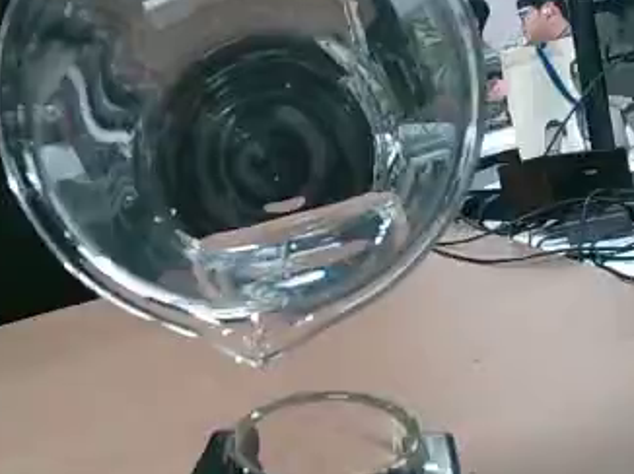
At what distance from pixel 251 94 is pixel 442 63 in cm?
5.2

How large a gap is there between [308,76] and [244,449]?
10.4 centimetres

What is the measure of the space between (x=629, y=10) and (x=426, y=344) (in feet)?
2.412

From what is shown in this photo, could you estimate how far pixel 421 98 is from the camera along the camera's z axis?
0.615 ft

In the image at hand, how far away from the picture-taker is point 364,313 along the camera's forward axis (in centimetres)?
89.3

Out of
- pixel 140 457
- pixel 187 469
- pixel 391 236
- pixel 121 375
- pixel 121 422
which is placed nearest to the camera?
pixel 391 236

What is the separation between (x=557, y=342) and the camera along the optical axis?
667 millimetres

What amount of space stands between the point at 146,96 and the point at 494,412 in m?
0.442

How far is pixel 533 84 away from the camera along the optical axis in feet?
5.108

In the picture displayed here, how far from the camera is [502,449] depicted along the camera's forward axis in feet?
1.683

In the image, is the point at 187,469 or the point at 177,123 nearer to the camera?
the point at 177,123

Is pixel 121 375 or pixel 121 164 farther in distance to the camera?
pixel 121 375

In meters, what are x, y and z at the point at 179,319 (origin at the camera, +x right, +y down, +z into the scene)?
(-0.034, 0.021, 0.193)

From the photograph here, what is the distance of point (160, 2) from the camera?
0.660 feet

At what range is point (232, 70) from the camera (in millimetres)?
203

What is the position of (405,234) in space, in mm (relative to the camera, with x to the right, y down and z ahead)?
(23, -1, 191)

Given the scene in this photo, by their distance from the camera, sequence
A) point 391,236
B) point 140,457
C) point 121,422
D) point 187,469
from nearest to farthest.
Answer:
point 391,236
point 187,469
point 140,457
point 121,422

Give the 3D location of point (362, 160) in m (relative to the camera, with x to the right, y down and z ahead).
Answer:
(0.012, -0.020, 0.197)

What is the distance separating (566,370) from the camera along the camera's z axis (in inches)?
23.94

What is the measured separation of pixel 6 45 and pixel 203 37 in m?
0.049

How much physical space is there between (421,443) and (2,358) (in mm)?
1089

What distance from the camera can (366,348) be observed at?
2.542 ft

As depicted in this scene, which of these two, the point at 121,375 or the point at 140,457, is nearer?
the point at 140,457
